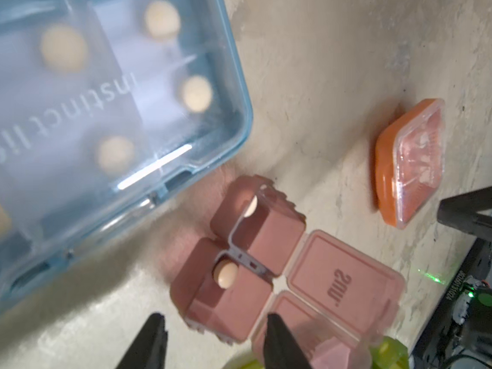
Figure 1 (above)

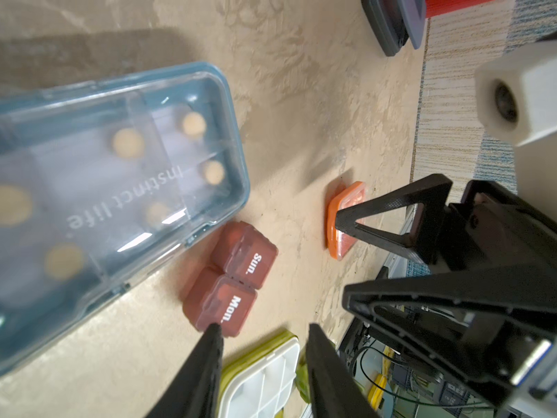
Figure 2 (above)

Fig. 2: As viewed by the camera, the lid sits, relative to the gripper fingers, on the left.
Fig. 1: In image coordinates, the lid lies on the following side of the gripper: right.
